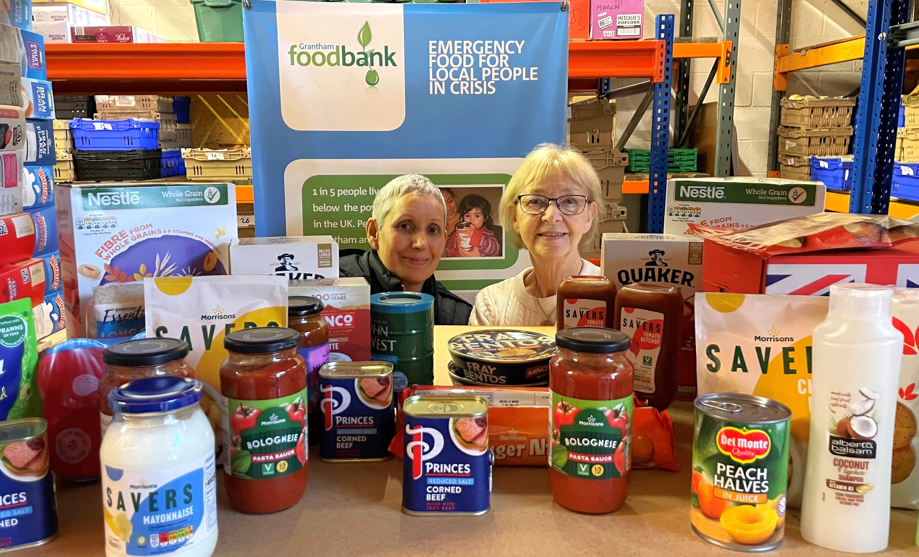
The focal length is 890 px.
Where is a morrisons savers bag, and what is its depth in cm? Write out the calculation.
Pixel: (762, 357)
Opposite edges: (732, 294), (799, 505)
Apparent size = √((799 - 732)² + (505 - 294)²) = 221 px
True size ≈ 21.4 cm
Distance = focal length · true size / apparent size = 890 · 21.4 / 221 = 86.2 cm
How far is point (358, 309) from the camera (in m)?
0.988
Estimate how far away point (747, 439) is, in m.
0.748
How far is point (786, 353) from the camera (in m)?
0.856
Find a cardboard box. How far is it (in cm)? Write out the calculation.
Pixel: (140, 234)
Opposite edges: (61, 253), (235, 212)
Apparent size = √((235 - 61)² + (253 - 212)²) = 179 px
True size ≈ 21.3 cm
Distance = focal length · true size / apparent size = 890 · 21.3 / 179 = 105.9 cm
